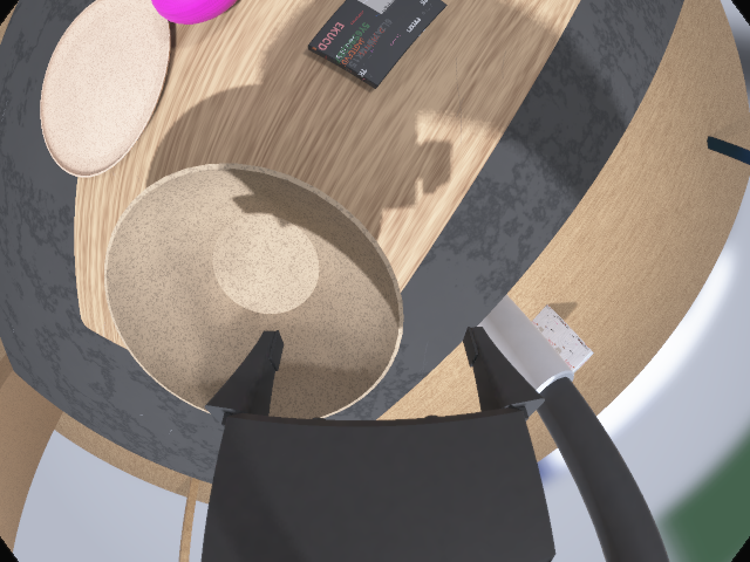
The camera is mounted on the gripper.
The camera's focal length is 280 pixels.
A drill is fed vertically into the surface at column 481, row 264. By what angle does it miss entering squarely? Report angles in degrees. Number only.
0
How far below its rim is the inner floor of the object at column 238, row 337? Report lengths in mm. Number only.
79
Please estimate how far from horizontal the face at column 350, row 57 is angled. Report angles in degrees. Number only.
0
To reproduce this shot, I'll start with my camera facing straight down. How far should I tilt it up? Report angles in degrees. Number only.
31
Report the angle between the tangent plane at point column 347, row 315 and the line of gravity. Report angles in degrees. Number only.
32
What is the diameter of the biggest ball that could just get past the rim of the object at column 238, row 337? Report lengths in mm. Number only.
171
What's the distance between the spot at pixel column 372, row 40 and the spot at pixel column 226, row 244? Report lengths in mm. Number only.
170
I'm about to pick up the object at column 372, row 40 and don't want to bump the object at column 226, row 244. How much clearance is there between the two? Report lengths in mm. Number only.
83
